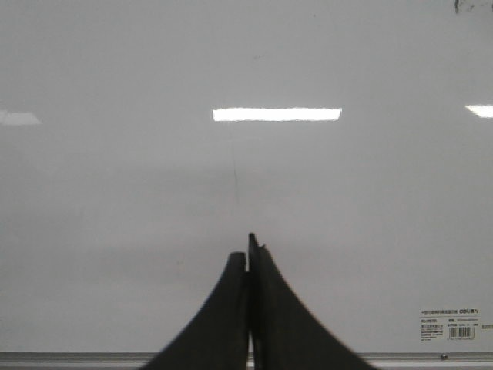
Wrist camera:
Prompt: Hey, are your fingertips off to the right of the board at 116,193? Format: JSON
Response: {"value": true}

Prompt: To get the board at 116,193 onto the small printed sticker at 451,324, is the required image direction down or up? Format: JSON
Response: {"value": "down"}

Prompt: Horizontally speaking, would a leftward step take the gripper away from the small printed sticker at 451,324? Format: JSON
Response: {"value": true}

